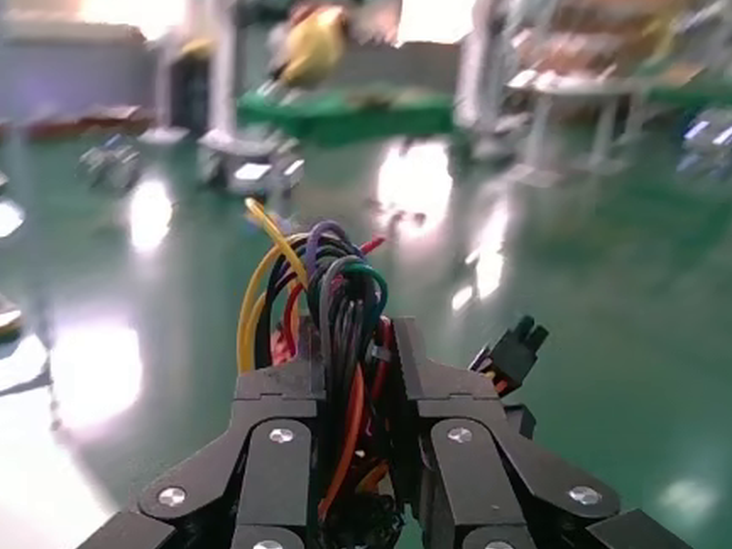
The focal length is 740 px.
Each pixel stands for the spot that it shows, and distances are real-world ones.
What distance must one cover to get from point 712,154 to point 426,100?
2849mm

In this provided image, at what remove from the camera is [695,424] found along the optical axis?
236.6 cm

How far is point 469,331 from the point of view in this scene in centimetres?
291.7

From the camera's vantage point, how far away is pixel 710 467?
216.7 cm

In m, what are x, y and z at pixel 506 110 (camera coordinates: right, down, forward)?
(1.057, -1.244, 5.860)

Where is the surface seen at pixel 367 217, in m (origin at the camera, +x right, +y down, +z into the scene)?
(-0.001, -0.313, 4.172)

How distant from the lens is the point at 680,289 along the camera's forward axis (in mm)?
3388

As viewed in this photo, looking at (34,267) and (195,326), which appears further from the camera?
(195,326)

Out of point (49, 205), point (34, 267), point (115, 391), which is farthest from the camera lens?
point (49, 205)

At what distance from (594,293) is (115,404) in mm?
2083

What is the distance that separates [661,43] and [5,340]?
5591 millimetres

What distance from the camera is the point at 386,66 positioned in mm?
7467

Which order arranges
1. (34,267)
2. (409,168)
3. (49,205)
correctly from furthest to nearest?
(409,168), (49,205), (34,267)

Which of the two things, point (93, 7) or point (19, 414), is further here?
point (93, 7)

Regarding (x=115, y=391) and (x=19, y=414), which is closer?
(x=19, y=414)

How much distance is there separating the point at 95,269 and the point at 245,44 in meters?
1.841

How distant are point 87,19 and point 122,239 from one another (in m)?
2.475

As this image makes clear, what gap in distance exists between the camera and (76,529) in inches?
31.61

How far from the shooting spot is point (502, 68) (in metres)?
5.701

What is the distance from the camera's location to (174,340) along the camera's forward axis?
274.6cm

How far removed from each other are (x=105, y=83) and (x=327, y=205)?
2400 mm

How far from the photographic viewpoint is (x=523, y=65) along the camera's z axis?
19.130 feet

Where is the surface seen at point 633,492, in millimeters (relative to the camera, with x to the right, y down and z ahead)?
(729, 602, 2040)
